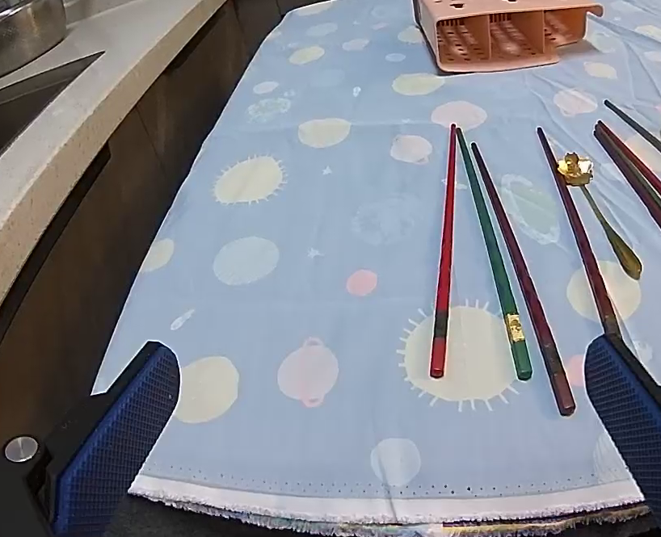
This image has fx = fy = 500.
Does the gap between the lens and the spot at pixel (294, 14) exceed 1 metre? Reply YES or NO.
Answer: NO
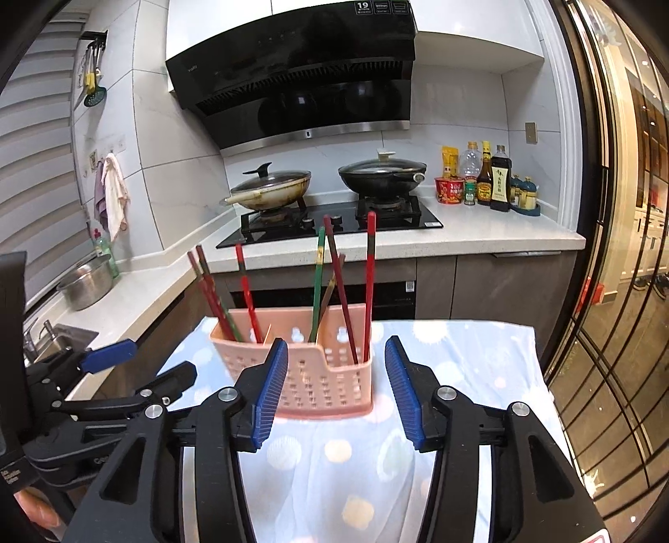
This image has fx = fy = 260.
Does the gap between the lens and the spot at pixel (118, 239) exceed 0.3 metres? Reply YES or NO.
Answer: YES
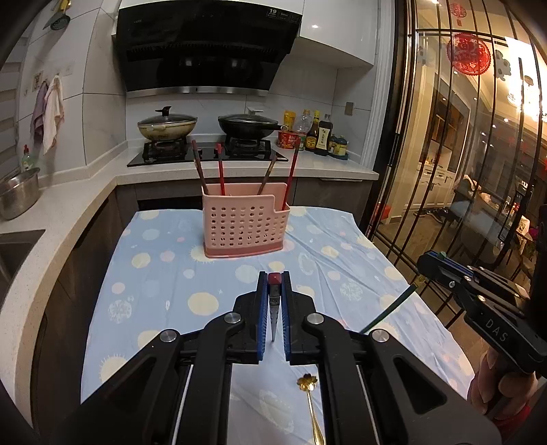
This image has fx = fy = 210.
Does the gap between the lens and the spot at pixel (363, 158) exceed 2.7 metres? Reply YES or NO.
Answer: NO
